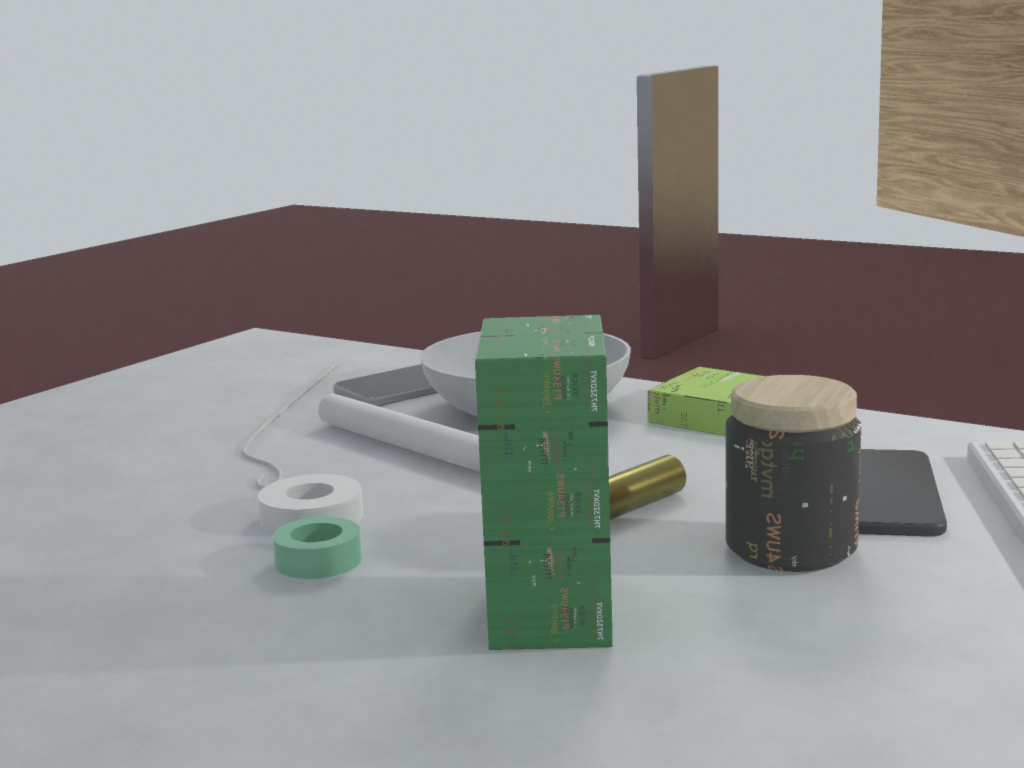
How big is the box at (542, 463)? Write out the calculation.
True size ~ 17.6 cm
Opposite edges: (539, 317), (547, 648)
Size in the image = sqrt((547 - 539)**2 + (648 - 317)**2) = 331 px
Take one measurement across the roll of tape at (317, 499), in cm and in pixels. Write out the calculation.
True size ~ 6.6 cm
Opposite edges: (259, 508), (361, 494)
Size in the image = sqrt((361 - 259)**2 + (508 - 494)**2) = 103 px
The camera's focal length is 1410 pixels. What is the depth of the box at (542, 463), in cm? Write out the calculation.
Distance = focal length * true size / size in the image = 1410 * 17.6 / 331 = 75.0 cm
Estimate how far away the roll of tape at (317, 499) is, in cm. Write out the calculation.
Distance = focal length * true size / size in the image = 1410 * 6.6 / 103 = 90.3 cm
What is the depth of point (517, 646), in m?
0.733
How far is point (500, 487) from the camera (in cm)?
71.0
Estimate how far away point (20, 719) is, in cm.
68.3
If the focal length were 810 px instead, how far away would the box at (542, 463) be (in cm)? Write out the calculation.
Distance = focal length * true size / size in the image = 810 * 17.6 / 331 = 43.1 cm
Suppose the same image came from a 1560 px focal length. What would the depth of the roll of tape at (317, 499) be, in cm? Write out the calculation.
Distance = focal length * true size / size in the image = 1560 * 6.6 / 103 = 100.0 cm
